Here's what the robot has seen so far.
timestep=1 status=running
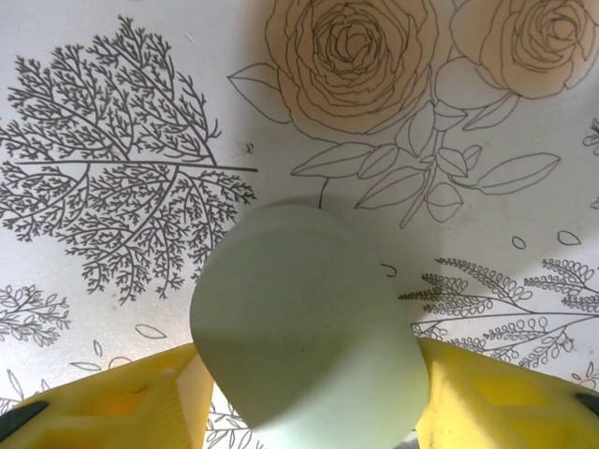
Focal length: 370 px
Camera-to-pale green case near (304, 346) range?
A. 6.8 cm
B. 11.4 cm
A

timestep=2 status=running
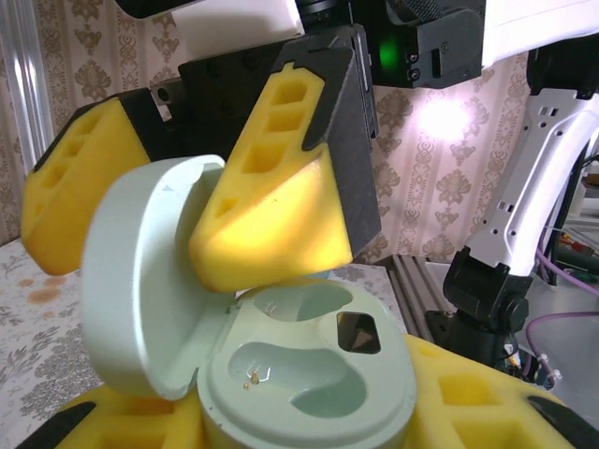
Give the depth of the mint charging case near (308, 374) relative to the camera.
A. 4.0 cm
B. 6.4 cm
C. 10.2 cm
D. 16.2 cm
B

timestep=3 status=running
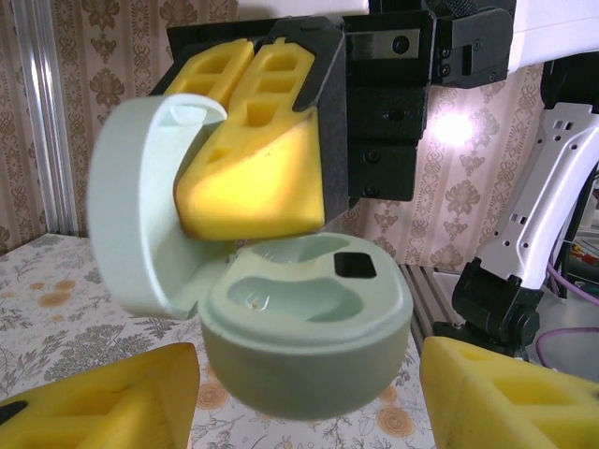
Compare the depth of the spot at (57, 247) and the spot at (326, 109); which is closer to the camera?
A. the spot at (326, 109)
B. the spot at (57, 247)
A

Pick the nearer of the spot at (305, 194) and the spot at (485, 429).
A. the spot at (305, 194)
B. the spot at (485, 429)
B

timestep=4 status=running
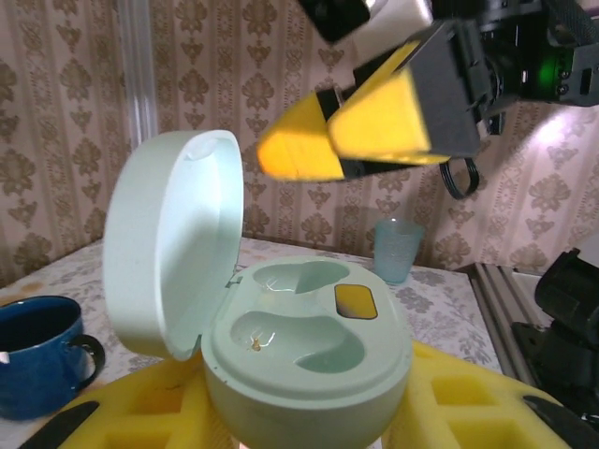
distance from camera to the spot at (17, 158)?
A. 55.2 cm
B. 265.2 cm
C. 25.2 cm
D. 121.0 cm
A

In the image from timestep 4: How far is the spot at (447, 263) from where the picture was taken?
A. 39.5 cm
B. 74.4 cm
B

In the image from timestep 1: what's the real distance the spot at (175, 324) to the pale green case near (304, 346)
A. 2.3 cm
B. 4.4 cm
B

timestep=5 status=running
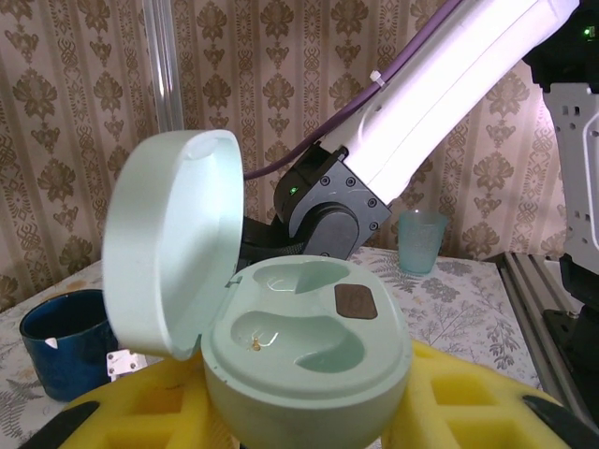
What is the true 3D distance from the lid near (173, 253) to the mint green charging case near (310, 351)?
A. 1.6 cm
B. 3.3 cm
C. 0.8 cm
B

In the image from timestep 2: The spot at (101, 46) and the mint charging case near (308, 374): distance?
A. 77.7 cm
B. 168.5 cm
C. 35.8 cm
A

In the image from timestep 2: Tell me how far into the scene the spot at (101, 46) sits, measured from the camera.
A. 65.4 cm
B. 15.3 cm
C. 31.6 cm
A

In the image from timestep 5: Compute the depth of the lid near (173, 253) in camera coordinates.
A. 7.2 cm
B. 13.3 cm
A

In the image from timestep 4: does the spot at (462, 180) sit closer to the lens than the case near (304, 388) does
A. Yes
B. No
B

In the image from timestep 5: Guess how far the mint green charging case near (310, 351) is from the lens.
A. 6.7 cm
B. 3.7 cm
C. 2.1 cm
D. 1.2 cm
A

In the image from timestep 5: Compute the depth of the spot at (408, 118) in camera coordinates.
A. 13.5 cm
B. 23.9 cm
B

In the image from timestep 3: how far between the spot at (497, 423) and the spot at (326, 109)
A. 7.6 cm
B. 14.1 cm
A

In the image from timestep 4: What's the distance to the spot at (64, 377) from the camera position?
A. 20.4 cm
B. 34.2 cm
B

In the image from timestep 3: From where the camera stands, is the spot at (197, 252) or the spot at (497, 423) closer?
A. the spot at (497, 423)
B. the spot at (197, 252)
A

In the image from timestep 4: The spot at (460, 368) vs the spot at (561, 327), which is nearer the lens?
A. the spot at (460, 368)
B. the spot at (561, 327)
A

